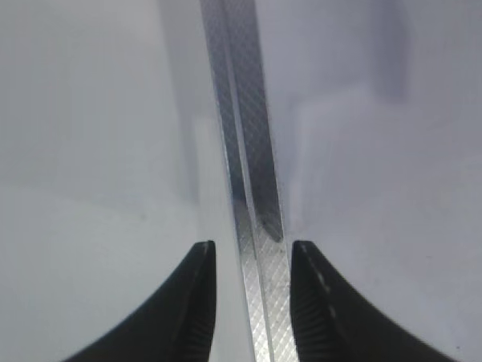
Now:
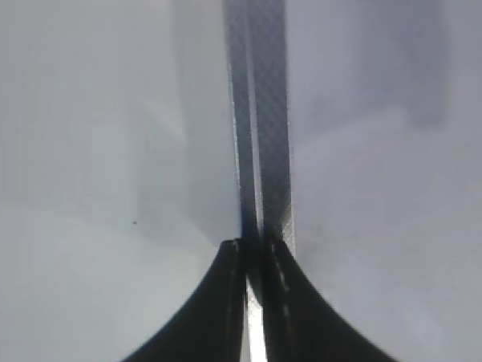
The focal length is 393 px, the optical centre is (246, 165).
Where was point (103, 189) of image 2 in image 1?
[117, 185]
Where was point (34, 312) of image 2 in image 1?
[62, 296]
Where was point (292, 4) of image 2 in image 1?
[265, 20]
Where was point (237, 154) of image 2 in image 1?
[228, 149]
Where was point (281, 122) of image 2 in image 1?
[264, 119]
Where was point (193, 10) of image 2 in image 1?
[184, 31]
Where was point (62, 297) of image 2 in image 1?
[86, 281]
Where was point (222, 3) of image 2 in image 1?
[208, 23]
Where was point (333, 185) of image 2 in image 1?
[312, 171]
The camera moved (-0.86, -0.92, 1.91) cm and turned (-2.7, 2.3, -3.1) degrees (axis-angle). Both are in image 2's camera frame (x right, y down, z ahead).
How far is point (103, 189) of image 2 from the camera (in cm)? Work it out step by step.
Match in image 1: (117, 185)
Lens distortion: small
Without the rotation = (117, 185) rotated by (2.7, -2.3, 3.1) degrees = (99, 159)
Shift in y = 159 − 189 = -30 px
Pixels from centre = 159 − 165 = -6 px
Depth = (focal length × move down − pixels from centre × move ahead) ÷ shift = (393 × (-0.92) − (-6) × 1.91) ÷ (-30) = (-361.56 − (-11.46)) ÷ (-30) = -350.1 ÷ (-30) = 11.7 cm
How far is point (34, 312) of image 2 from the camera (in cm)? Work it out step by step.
Match in image 1: (62, 296)
Lens distortion: small
Without the rotation = (62, 296) rotated by (2.7, -2.3, 3.1) degrees = (39, 268)
Shift in y = 268 − 312 = -44 px
Pixels from centre = 268 − 165 = 103 px
Depth = (focal length × move down − pixels from centre × move ahead) ÷ shift = (393 × (-0.92) − 103 × 1.91) ÷ (-44) = (-361.56 − 196.73) ÷ (-44) = -558.29 ÷ (-44) = 12.7 cm
